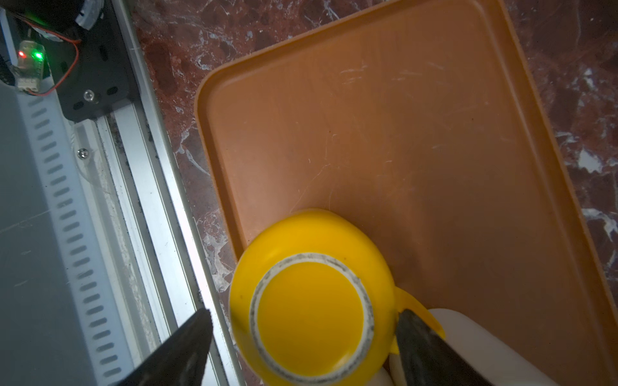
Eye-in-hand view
The camera is separated from the point at (126,316) by 200 millimetres.
The distance from the camera to the point at (535,22) is 187 millimetres.
Between the point at (390,118) and the point at (131,201), the distance is 249 millimetres.
The estimated depth of the point at (342,332) from the camera is 89 millimetres.
The estimated distance from the point at (134,282) to the point at (535,22) is 413 millimetres.
The point at (512,195) is at a depth of 180 millimetres.
